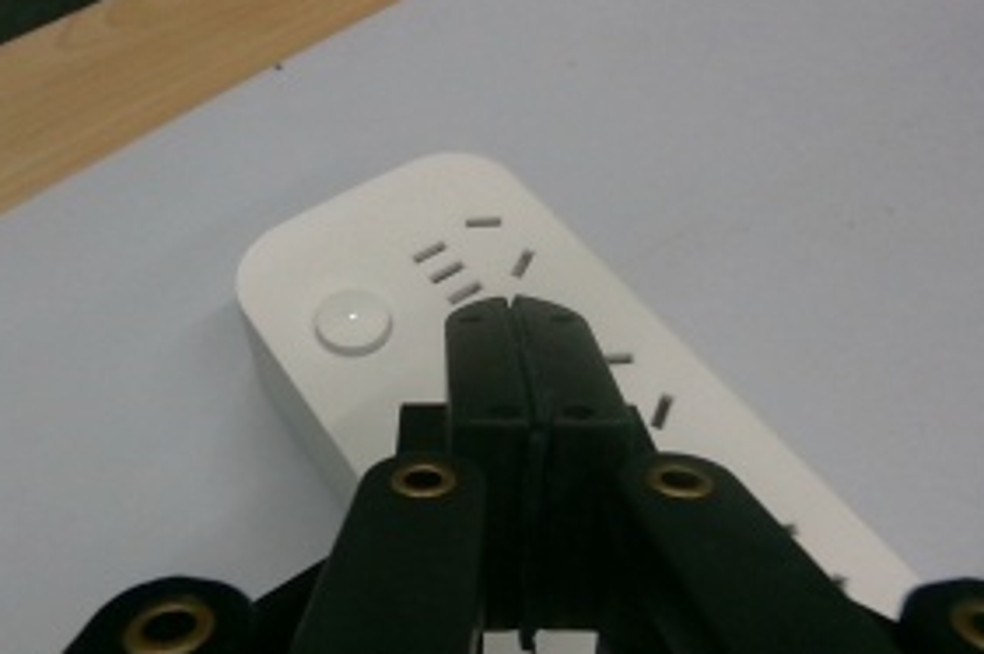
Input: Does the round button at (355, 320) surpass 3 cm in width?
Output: no
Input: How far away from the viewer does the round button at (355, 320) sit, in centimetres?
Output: The round button at (355, 320) sits about 14.8 cm away.
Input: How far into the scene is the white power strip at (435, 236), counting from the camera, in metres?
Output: That's 0.162 m.
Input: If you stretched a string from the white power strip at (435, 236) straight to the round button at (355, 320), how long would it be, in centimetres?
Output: My estimate is 2.8 cm.
